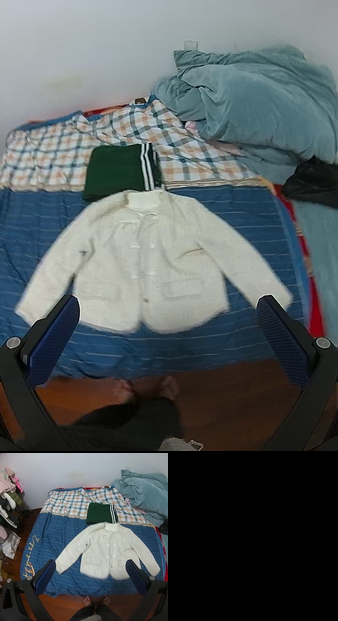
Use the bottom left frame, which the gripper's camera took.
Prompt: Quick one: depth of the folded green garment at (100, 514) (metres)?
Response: 0.893

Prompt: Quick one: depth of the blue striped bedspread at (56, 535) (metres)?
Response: 0.831

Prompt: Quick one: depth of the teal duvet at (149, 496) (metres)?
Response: 0.715

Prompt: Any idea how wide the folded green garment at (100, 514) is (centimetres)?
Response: 33.0

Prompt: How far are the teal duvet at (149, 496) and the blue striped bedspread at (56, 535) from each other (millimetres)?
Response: 1103

